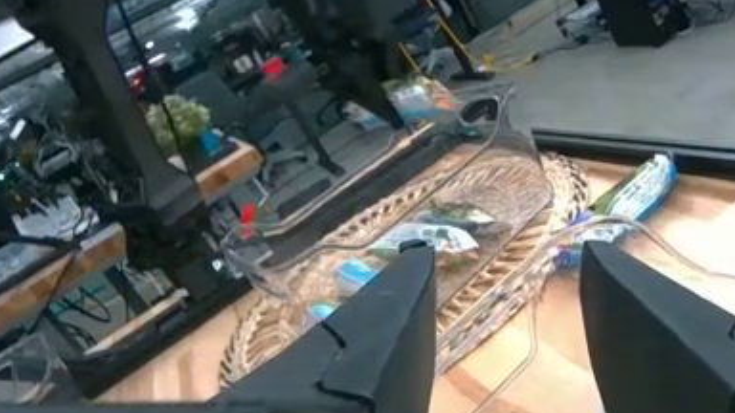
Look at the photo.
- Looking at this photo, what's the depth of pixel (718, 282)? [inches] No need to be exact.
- approx. 13 in
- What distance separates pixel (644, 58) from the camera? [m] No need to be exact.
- approx. 3.41 m
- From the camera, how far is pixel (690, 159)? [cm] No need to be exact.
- approx. 44 cm
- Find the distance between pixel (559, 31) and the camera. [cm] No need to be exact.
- approx. 481 cm
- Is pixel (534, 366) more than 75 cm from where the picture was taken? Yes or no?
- no
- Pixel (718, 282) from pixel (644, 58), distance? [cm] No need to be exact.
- approx. 350 cm
